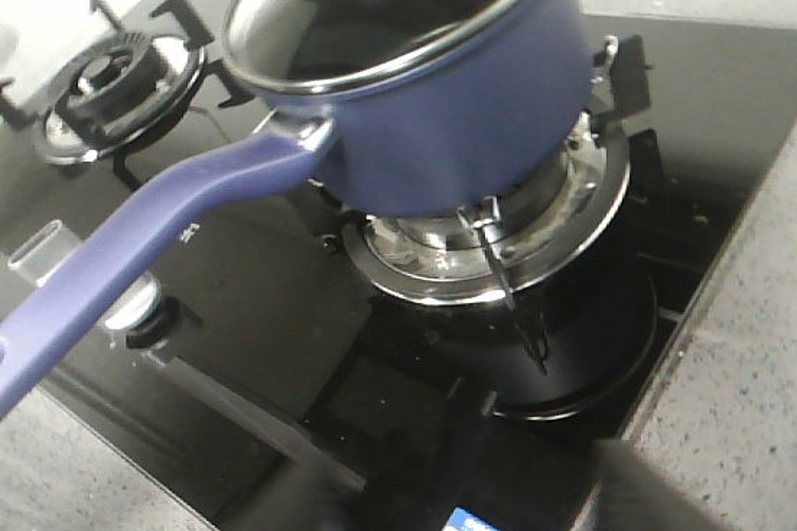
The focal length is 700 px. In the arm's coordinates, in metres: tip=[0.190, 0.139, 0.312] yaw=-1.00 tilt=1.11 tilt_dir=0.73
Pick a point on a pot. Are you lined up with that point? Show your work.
Pot: pixel (433, 119)
Going straight down, the gripper lands: below the picture
Offset right in the picture ≈ -0.027 m
Offset up in the picture ≈ 0.192 m
Picture right, in the arm's axes = (cos(yaw), sin(yaw)) = (cos(-1.00), sin(-1.00)) = (0.540, -0.841)
Picture up, in the arm's axes = (-sin(yaw), cos(yaw)) = (0.841, 0.540)
Move = offset right × picture right + offset up × picture up = -0.027 × (0.540, -0.841) + 0.192 × (0.841, 0.540) = (0.147, 0.126) m
Goal = tip + move = (0.190, 0.139) + (0.147, 0.126) = (0.337, 0.265) m
Length of the move = √(0.147² + 0.126²) = 0.194 m
Lined up (within 0.02 m)? 0.194 ≥ 0.02, so no
